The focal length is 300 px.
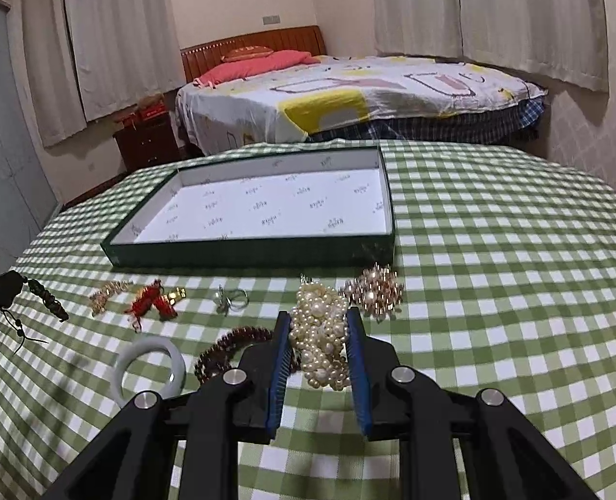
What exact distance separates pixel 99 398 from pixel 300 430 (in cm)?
16.8

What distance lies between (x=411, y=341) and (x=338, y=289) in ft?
0.249

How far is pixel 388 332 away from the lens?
19.9 centimetres

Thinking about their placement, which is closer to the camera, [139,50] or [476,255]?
[476,255]

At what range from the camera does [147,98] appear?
72.03 inches

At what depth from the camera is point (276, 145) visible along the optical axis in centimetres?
58.7

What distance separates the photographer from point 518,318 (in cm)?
18.0

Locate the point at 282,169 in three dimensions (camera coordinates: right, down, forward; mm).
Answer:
(-39, -119, 428)

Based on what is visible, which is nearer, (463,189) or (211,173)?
(463,189)

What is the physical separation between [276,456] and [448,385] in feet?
0.370

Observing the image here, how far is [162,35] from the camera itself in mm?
1710

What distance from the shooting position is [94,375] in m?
0.193

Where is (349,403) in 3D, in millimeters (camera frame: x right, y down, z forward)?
(24, 93, 161)

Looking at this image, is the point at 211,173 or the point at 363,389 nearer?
the point at 363,389

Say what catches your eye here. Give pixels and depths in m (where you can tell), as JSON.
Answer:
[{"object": "white bangle", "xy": [149, 371]}, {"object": "silver ring", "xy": [231, 299]}, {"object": "crystal brooch", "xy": [374, 291], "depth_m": 0.217}, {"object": "dark red bead bracelet", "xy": [229, 347]}, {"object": "round table", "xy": [519, 303], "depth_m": 0.190}, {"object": "gold brooch", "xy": [105, 292], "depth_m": 0.276}]

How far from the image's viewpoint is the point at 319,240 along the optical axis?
24.1cm

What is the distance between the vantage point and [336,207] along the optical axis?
1.104 feet

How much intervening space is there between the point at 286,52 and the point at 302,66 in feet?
1.017
